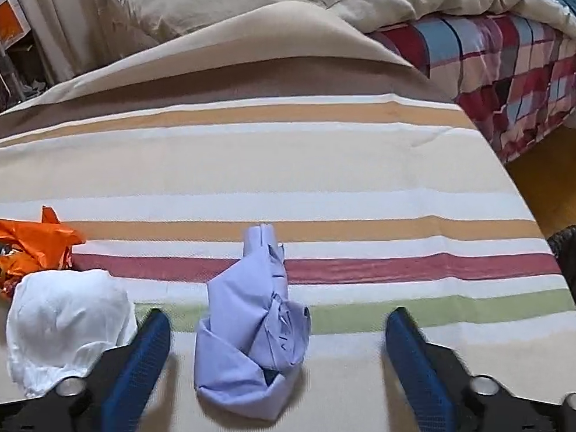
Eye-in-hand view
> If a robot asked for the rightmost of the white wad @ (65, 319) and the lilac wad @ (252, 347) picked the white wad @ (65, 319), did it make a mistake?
Yes.
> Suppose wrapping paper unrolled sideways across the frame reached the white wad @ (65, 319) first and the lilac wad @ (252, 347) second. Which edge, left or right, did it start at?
Left.
